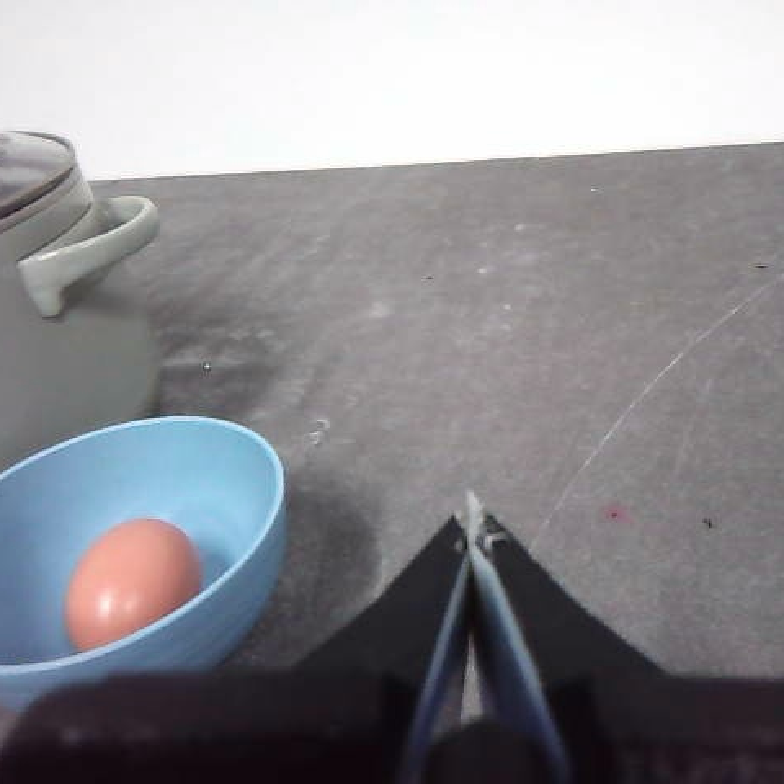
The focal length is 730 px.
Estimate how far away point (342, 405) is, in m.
0.402
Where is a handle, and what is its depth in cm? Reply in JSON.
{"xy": [48, 273], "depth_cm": 28.9}
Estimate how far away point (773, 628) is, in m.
0.256
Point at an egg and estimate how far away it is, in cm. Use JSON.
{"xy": [139, 572], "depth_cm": 25.6}
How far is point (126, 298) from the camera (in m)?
0.340
